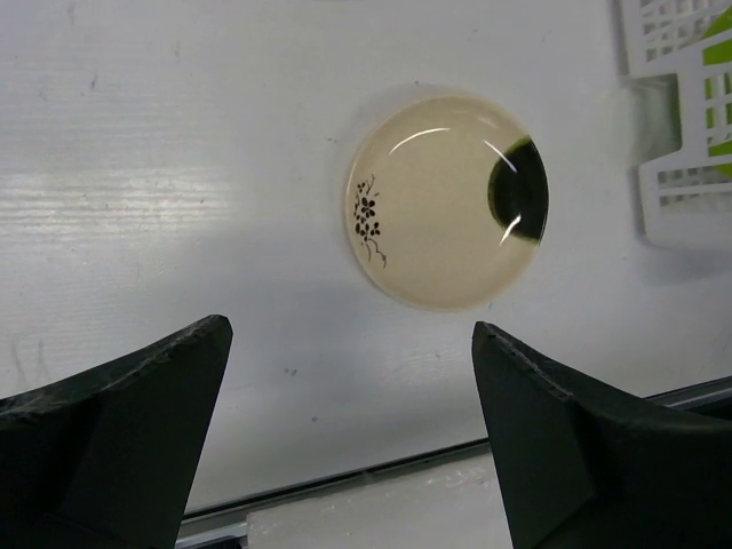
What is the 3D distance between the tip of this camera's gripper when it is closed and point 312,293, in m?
0.160

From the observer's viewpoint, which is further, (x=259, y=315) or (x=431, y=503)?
(x=431, y=503)

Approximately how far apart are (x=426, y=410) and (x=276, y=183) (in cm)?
20.0

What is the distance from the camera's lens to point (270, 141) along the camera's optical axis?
0.945 feet

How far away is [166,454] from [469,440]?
0.986ft

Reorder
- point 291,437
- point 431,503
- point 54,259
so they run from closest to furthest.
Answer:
point 54,259 < point 291,437 < point 431,503

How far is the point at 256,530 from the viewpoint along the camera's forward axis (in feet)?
0.997

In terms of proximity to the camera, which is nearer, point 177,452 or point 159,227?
point 177,452

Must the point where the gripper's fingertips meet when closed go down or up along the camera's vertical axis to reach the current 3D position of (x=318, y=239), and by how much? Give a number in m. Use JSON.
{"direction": "up", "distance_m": 0.043}

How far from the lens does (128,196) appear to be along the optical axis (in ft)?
0.864

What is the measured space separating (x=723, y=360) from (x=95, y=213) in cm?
57.5

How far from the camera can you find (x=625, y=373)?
41.3cm

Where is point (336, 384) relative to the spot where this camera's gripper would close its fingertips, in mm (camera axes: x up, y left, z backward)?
(-58, 15, -169)

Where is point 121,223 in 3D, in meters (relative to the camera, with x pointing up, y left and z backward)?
(0.033, 0.144, -0.264)

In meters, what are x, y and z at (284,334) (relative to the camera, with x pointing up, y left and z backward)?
(-0.037, 0.055, -0.303)

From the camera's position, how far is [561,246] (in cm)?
37.4

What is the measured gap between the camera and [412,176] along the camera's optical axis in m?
0.323

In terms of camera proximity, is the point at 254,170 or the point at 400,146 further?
the point at 400,146

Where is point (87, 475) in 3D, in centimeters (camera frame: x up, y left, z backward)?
(-3.4, 4.8, -7.6)

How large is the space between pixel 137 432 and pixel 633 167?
17.05 inches

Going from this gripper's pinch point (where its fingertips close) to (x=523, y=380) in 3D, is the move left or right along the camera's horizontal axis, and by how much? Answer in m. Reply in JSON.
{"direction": "right", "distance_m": 0.041}

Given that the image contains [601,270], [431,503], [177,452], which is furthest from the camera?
[601,270]

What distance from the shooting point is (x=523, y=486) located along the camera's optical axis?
10.0 cm

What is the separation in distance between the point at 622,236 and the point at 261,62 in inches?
13.03

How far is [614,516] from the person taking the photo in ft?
0.218

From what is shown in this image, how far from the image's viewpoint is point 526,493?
3.86 inches

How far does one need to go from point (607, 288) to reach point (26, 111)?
440 millimetres
